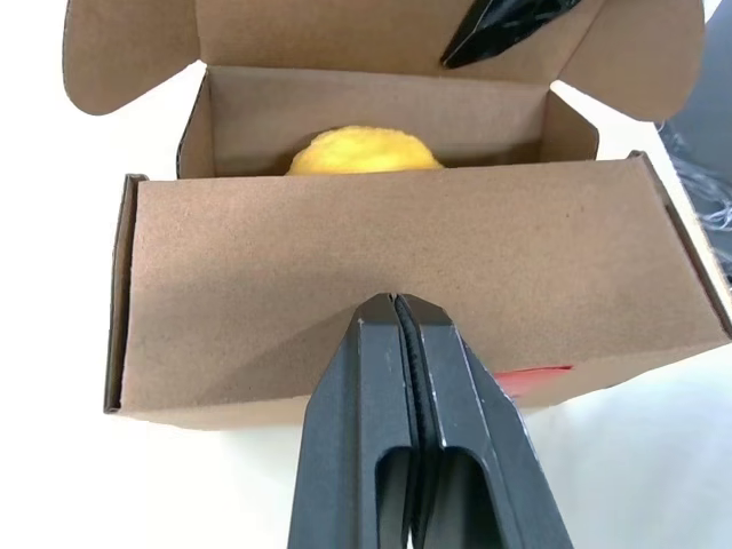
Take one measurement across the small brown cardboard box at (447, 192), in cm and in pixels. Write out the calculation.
Real span ≈ 15.8 cm
Opposite edges: (120, 215), (655, 178)
Span in pixels = √((655 − 120)² + (215 − 178)²) = 536 px
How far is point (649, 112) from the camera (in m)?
0.150
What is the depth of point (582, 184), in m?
0.131
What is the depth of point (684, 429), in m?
0.168
